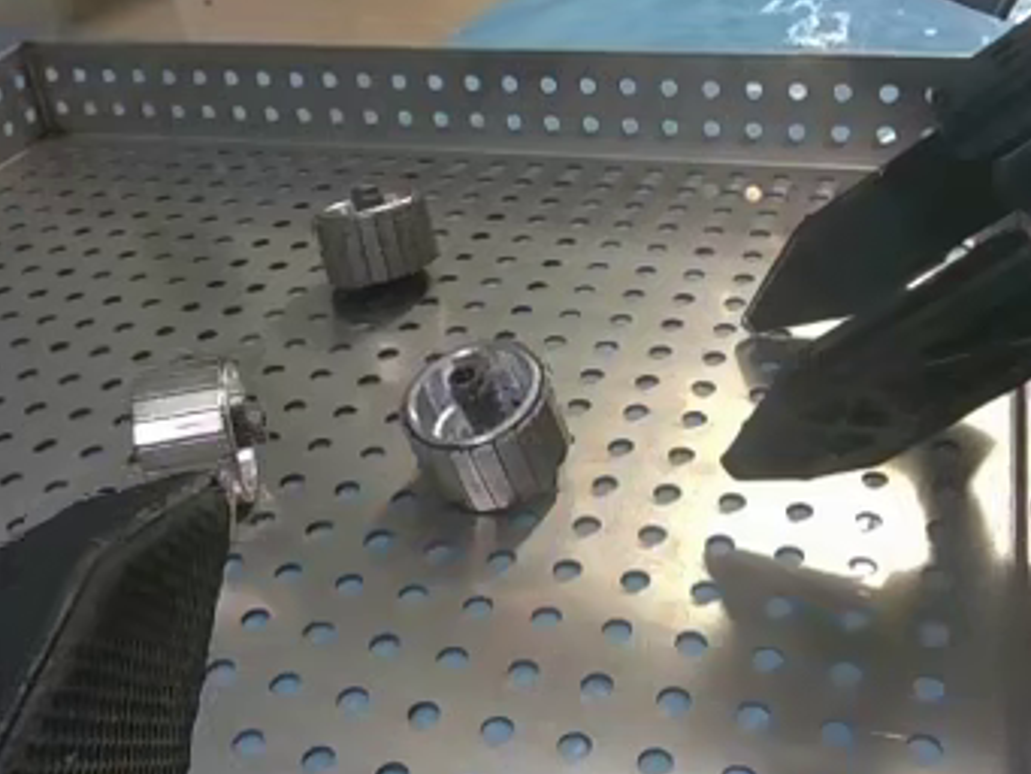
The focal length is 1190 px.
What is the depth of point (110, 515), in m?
0.09
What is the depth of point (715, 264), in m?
0.36
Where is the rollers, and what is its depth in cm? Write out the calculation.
Location: (476, 427)
Edge pixels: (459, 349), (510, 511)
Size in pixels = √((510 − 459)² + (511 − 349)²) = 170 px
Actual size ≈ 4.1 cm
Depth = focal length × actual size ÷ size in pixels = 1190 × 4.1 ÷ 170 = 28.7 cm
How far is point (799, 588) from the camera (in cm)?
24.6
